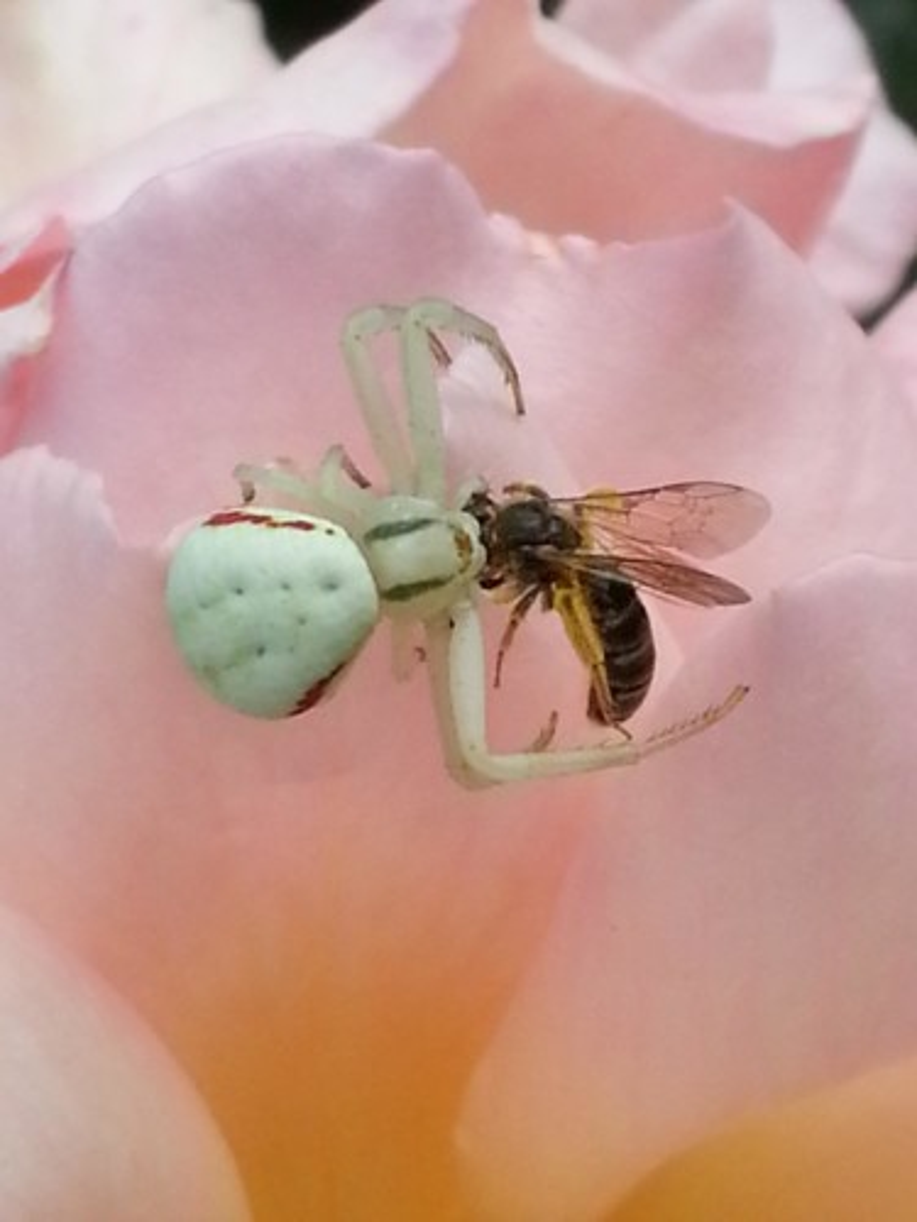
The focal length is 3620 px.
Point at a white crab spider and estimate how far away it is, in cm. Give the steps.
Position in the image: (363, 568)
Edges: (348, 318), (456, 778)
Size in the image = sqrt((456 - 348)^2 + (778 - 318)^2) = 473 px
True size ≈ 1.4 cm
Distance = focal length * true size / size in the image = 3620 * 1.4 / 473 = 10.7 cm
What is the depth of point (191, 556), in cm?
9.7
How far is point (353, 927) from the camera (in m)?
0.101
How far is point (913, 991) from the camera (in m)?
0.094
